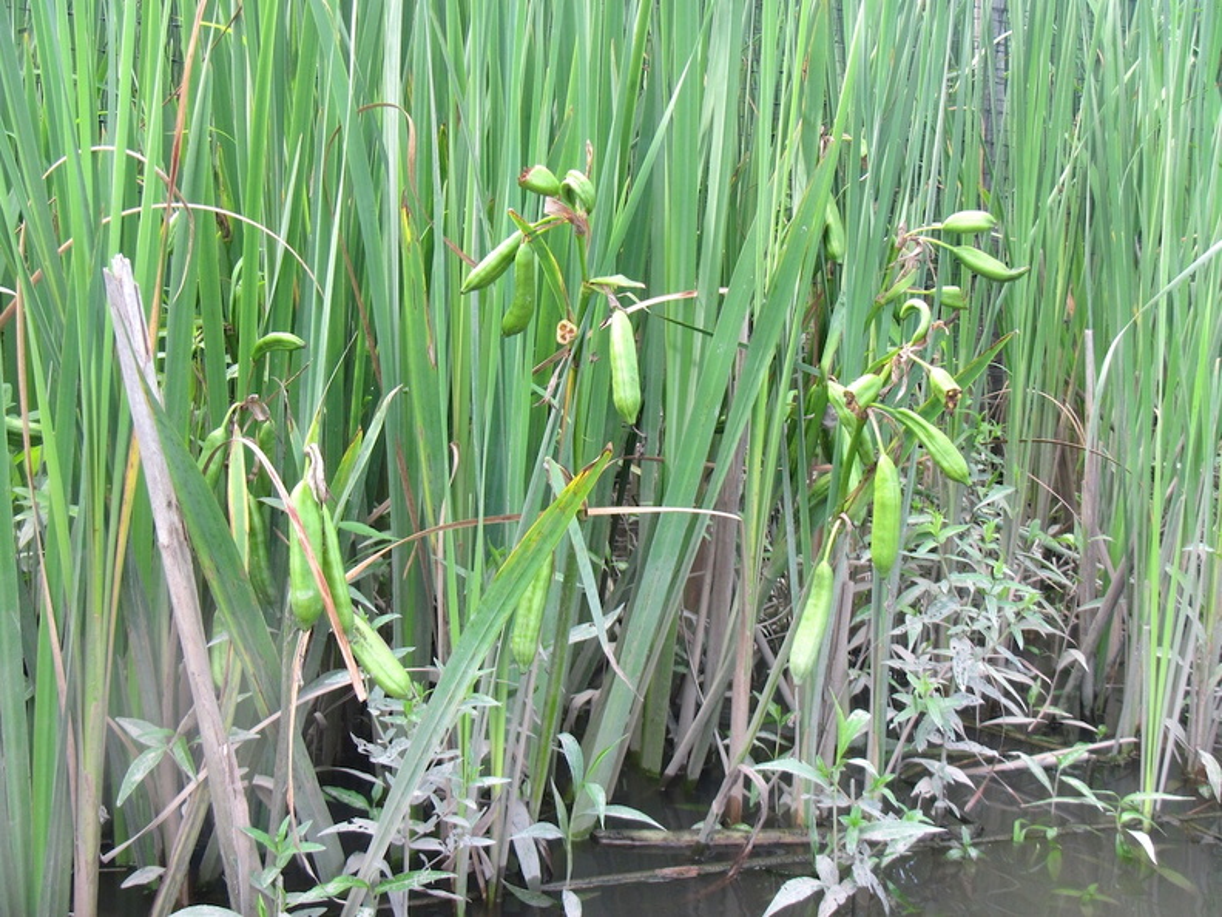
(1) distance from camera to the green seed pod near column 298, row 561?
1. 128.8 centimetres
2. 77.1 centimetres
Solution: 2
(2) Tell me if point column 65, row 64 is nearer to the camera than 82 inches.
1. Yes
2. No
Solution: 1
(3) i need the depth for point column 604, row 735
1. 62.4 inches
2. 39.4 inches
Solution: 2
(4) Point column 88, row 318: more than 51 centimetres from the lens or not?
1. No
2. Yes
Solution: 2
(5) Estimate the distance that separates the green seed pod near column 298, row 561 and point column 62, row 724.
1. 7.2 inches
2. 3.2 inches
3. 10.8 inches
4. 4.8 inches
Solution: 1
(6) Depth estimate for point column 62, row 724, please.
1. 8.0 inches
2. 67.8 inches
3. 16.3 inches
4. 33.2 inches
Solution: 4
